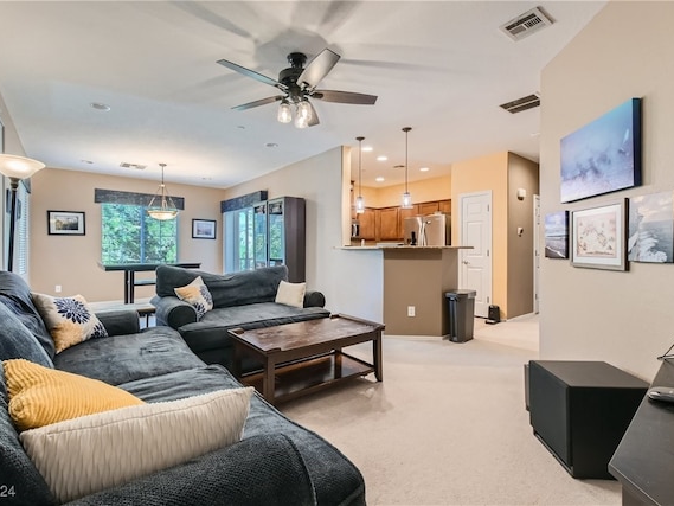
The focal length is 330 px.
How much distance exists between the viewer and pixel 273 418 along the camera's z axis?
1.24m

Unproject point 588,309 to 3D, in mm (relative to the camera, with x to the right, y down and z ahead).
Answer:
(1681, 381, 2286)

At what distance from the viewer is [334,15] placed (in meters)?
2.13

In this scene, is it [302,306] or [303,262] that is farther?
[303,262]

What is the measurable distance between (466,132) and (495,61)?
1630 millimetres

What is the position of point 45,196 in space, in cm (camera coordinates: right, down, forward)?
(-545, -106, 609)

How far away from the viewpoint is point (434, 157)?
5436 millimetres

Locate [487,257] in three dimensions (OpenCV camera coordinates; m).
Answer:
(2.38, 0.07, 5.37)

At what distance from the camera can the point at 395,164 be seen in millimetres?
5933

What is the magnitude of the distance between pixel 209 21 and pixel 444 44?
165cm

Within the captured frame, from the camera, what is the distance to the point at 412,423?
220 centimetres

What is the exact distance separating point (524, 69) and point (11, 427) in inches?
142

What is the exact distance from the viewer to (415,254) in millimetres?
4350

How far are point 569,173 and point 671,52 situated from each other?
2.80ft

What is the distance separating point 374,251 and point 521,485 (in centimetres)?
317

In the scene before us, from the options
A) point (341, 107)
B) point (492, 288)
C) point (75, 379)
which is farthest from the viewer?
point (492, 288)

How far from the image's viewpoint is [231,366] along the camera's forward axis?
285cm

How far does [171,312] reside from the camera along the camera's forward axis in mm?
2808

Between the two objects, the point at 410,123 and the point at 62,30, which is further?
the point at 410,123

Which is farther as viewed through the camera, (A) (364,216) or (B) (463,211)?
(A) (364,216)

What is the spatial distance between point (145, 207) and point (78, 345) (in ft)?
19.2

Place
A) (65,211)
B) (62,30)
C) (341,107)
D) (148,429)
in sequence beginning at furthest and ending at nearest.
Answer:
(65,211) > (341,107) > (62,30) > (148,429)

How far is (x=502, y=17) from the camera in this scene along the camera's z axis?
2.18 m
